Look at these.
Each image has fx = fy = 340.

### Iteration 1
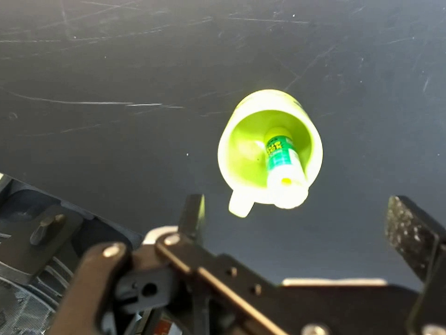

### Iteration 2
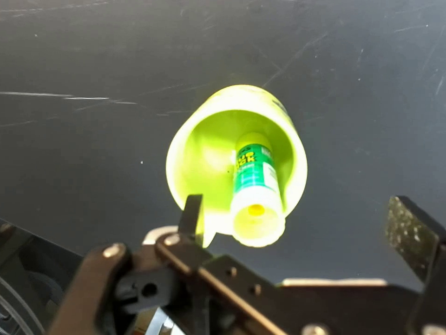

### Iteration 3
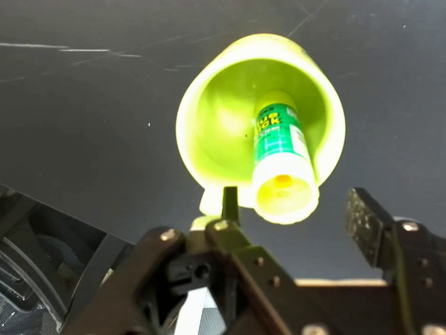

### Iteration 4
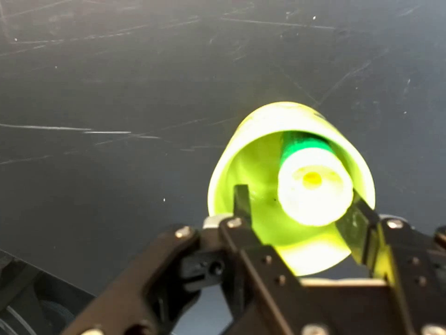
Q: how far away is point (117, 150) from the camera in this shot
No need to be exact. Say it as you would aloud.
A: twenty-eight centimetres
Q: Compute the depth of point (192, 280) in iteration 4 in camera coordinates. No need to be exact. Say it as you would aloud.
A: twelve centimetres
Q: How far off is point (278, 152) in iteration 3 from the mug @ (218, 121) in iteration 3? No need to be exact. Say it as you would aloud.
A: nine centimetres
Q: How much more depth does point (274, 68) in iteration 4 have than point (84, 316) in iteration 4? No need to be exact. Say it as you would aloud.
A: sixteen centimetres
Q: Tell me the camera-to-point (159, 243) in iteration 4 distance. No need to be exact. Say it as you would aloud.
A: eleven centimetres
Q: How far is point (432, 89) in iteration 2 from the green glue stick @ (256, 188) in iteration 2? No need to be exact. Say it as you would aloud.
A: eighteen centimetres
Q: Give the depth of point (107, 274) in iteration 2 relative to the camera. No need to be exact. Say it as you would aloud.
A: ten centimetres
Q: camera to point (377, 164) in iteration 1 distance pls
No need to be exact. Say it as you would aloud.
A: thirty-seven centimetres
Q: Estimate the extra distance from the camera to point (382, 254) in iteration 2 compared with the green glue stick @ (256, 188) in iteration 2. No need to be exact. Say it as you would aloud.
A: thirteen centimetres
